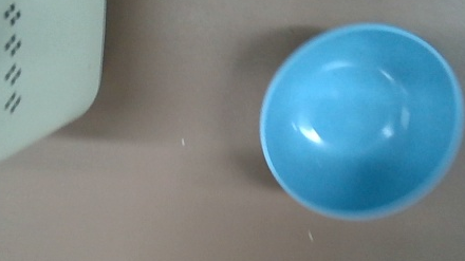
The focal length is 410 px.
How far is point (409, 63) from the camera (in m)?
0.282
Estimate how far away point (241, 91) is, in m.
0.326
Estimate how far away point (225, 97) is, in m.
0.328
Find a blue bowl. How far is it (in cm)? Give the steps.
Location: (363, 115)
Edge pixels: (260, 122), (463, 122)
Apparent span = 463 - 260 = 203 px
Physical span ≈ 13.8 cm
Distance from the camera = focal length × physical span / apparent span = 410 × 13.8 / 203 = 27.9 cm
